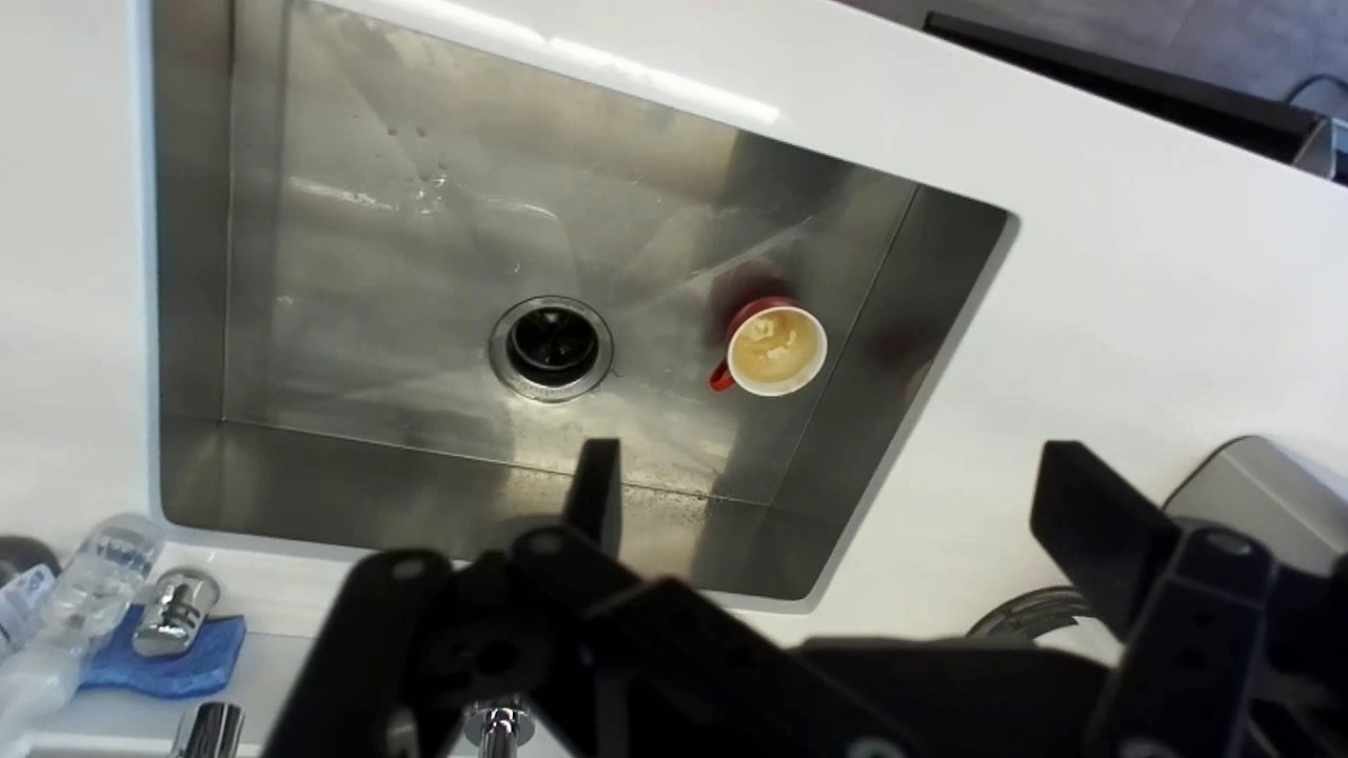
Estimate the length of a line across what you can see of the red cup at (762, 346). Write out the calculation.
Real size: about 9.4 cm
Opposite edges: (728, 336), (822, 364)
Size in the image = sqrt((822 - 728)^2 + (364 - 336)^2) = 98 px
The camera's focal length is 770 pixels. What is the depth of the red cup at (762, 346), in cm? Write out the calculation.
Distance = focal length * real size / size in the image = 770 * 9.4 / 98 = 73.9 cm
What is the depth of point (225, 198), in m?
0.620
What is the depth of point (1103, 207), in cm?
55.2
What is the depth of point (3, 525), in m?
0.558
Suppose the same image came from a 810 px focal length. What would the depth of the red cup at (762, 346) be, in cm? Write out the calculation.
Distance = focal length * real size / size in the image = 810 * 9.4 / 98 = 77.7 cm
